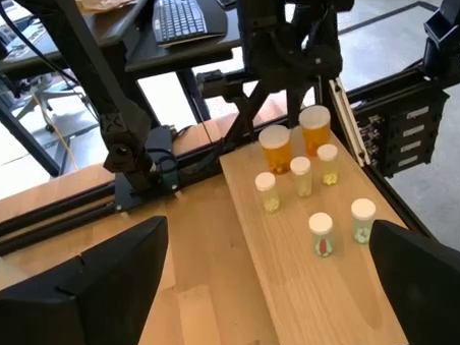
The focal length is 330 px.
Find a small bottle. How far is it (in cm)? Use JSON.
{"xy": [301, 165], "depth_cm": 44.1}
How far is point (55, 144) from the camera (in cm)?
253.2
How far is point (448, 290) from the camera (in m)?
0.071
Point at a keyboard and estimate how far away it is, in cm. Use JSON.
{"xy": [190, 19], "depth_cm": 94.2}
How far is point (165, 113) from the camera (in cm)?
219.1
